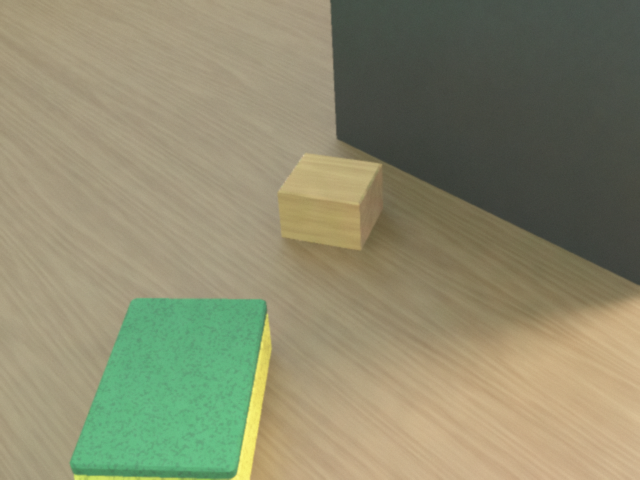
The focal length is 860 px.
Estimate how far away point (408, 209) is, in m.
0.466
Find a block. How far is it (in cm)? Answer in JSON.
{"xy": [331, 201], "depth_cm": 42.5}
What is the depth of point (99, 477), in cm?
30.5
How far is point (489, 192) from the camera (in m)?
0.452
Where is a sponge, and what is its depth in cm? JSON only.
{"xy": [179, 393], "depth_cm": 32.6}
